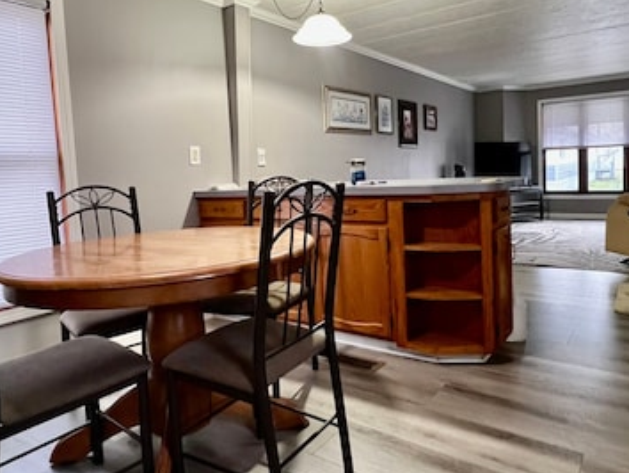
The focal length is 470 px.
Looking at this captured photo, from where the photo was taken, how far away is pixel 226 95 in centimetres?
351

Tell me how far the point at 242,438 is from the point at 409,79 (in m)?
4.94

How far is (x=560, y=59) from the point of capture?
18.0ft

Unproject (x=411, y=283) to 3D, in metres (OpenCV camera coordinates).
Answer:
(0.54, 0.25, 2.54)

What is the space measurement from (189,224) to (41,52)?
1.35 m

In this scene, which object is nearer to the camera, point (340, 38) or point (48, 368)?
point (48, 368)

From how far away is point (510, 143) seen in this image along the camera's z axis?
7173 mm

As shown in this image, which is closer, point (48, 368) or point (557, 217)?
point (48, 368)

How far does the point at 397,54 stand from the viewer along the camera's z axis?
5.13 metres

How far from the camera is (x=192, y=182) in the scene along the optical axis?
336cm

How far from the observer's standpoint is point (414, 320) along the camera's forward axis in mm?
2618

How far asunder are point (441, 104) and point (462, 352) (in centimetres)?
497

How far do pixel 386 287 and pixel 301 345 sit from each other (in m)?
1.05

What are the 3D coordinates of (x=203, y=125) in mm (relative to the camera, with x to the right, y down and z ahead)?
(-770, -802, 3372)

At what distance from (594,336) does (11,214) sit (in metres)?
3.19

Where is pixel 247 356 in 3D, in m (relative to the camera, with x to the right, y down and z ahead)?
(-0.18, 0.34, 1.43)

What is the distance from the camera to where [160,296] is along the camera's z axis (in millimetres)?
1303

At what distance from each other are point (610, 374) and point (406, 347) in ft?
3.16

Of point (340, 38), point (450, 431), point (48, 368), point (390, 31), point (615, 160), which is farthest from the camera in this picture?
point (615, 160)

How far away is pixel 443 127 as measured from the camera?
6637mm

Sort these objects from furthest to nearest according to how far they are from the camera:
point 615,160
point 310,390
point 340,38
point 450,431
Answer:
point 615,160 > point 340,38 > point 310,390 > point 450,431

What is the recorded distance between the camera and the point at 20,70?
247cm
